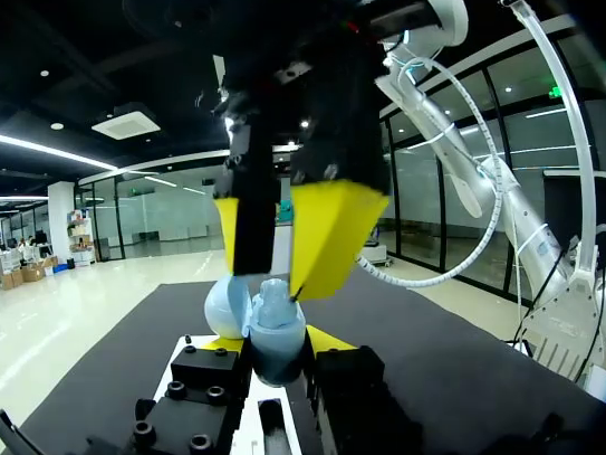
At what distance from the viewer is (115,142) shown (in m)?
3.152

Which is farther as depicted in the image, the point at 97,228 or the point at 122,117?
the point at 97,228

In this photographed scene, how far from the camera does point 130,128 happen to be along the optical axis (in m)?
2.611

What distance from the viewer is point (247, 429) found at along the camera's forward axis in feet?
0.529

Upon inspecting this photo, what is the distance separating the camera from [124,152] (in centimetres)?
368.1

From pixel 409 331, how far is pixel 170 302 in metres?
0.570

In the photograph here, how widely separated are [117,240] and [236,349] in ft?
19.577

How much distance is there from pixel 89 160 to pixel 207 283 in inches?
196.30

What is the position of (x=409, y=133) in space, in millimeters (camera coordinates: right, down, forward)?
(1572, -1382, 3019)

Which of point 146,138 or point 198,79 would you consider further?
point 146,138

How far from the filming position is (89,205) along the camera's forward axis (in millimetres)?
4052

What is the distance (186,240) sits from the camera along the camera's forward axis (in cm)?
456.8

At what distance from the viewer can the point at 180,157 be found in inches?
177.86

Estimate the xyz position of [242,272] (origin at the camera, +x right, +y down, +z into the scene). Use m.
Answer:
(-0.029, 0.021, 0.109)

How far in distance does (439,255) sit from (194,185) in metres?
4.752

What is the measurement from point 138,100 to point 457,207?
4271 millimetres

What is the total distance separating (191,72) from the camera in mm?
2089

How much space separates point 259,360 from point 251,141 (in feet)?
0.331

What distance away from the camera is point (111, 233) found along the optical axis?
13.779 feet

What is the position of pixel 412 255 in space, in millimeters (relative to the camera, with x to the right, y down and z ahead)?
(1631, 394, 3215)

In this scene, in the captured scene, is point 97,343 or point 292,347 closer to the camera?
point 292,347

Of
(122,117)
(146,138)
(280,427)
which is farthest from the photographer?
(146,138)

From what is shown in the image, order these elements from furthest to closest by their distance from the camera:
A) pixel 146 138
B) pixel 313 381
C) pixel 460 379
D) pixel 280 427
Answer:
pixel 146 138
pixel 460 379
pixel 280 427
pixel 313 381
